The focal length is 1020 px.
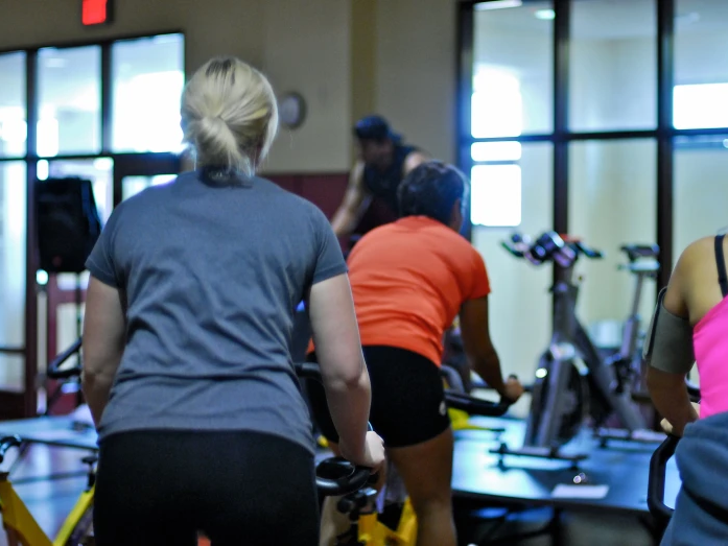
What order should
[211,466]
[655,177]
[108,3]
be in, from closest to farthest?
1. [211,466]
2. [655,177]
3. [108,3]

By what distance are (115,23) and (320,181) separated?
2034 mm

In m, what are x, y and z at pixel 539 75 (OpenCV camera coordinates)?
(1.16, -1.31, 6.78)

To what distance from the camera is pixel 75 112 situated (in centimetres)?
759

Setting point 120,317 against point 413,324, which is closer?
point 120,317

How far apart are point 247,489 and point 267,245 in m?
0.36

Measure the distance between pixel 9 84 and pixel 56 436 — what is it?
136 inches

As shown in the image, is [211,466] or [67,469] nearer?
[211,466]

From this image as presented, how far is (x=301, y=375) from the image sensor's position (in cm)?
205

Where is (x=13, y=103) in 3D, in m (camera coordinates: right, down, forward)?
(-2.68, -1.29, 7.80)

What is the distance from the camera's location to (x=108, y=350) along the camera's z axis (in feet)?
5.33

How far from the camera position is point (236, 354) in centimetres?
147

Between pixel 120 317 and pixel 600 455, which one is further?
pixel 600 455

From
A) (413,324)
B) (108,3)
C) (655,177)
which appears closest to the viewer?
(413,324)

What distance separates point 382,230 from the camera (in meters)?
2.93

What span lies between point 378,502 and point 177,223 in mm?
2073

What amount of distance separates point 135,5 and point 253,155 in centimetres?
616

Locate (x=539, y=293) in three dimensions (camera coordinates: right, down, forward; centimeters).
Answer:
(128, 15, 745)

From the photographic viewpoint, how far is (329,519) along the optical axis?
2808 mm

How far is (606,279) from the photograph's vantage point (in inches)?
305

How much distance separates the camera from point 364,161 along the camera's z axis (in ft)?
17.8

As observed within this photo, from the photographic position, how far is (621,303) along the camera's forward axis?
7799 mm

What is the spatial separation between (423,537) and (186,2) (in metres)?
5.30
